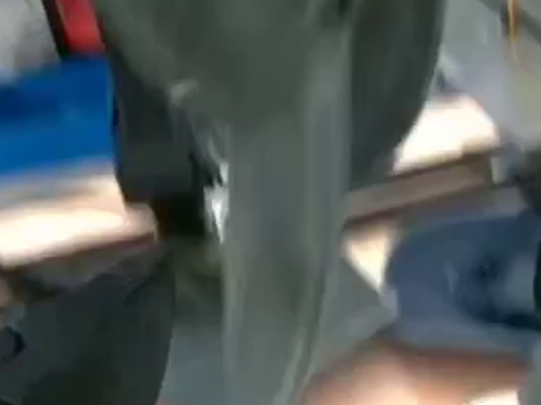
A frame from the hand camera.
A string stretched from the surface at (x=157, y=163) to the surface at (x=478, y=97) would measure 2072 millimetres.
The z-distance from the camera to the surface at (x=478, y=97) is 2418 millimetres.
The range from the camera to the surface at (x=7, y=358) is 67 millimetres.
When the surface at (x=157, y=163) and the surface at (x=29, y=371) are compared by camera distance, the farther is the surface at (x=157, y=163).
